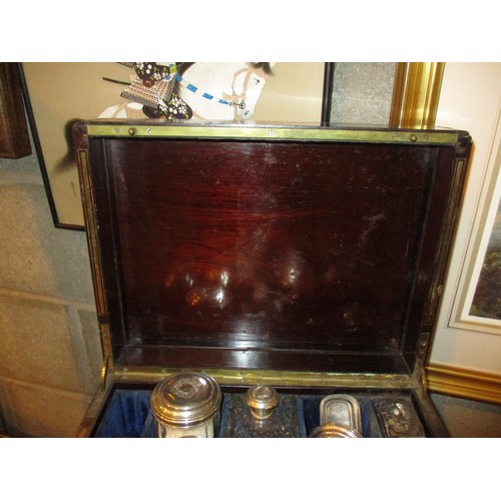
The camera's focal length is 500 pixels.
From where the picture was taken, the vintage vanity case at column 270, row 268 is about 19 in away.
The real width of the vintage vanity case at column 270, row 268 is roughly 13 in.
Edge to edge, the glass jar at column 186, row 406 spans 2 in.
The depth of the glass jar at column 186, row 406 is 16 in.
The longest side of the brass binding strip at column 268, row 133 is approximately 12 in.
